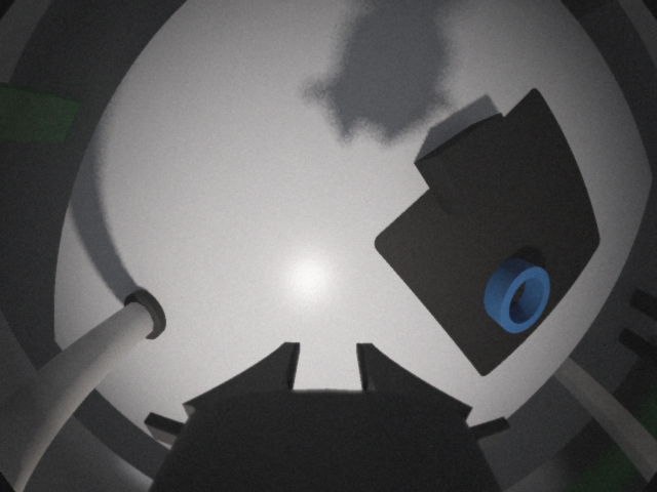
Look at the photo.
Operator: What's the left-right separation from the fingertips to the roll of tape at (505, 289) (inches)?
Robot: Something like 9.7 in to the right.
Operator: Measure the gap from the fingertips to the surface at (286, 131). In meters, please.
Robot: 0.266 m in a straight line.
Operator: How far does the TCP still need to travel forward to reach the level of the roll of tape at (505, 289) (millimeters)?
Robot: 164 mm more.
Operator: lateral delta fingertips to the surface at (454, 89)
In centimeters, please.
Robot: Probably 17.5 cm to the right.
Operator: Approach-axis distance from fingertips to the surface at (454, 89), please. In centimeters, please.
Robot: Around 20.9 cm to go.
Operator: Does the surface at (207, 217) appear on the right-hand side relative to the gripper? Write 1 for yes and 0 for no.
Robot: 0
